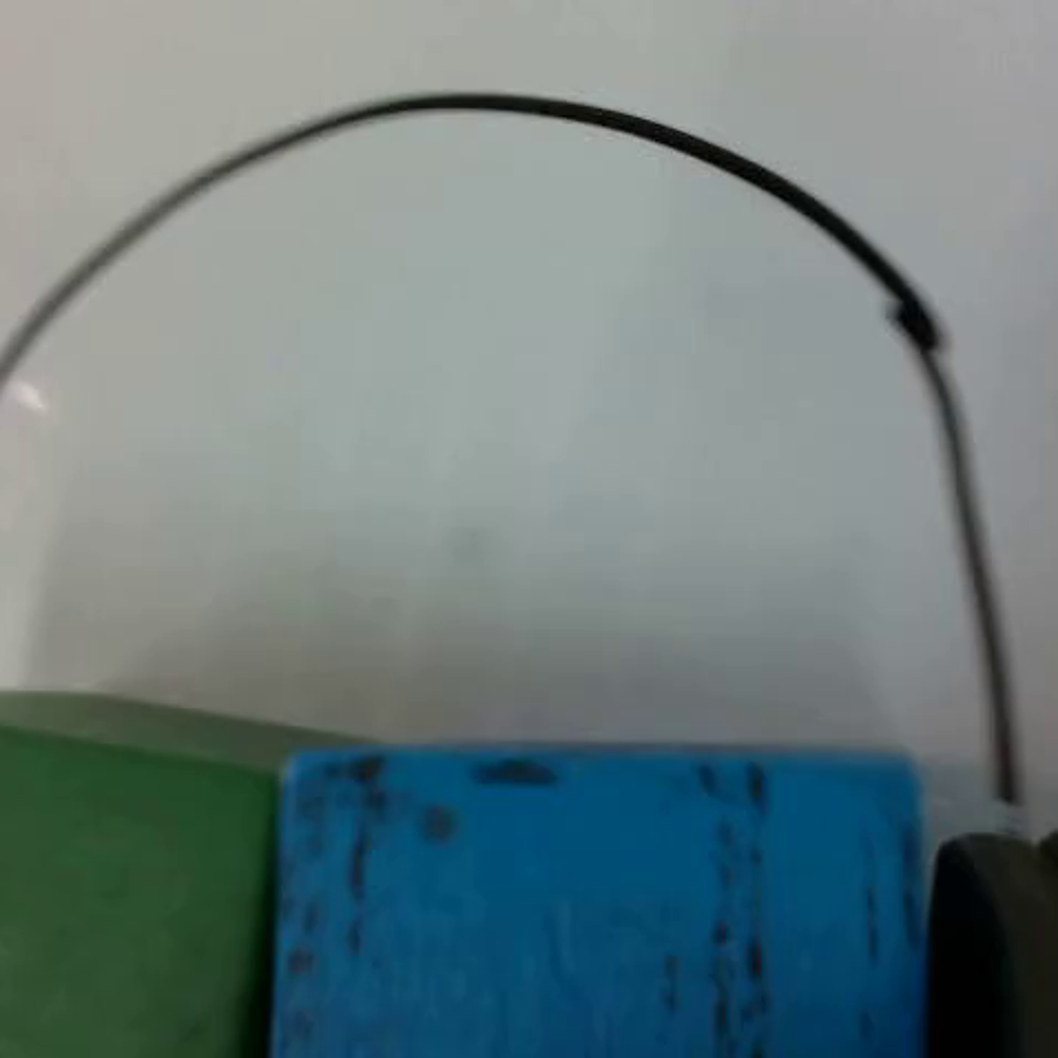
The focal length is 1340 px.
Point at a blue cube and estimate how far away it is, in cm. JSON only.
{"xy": [592, 908], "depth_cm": 10.5}
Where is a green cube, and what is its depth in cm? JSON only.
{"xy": [29, 888], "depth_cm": 11.7}
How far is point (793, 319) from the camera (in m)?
0.161
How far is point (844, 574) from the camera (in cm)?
15.5
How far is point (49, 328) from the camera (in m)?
0.186
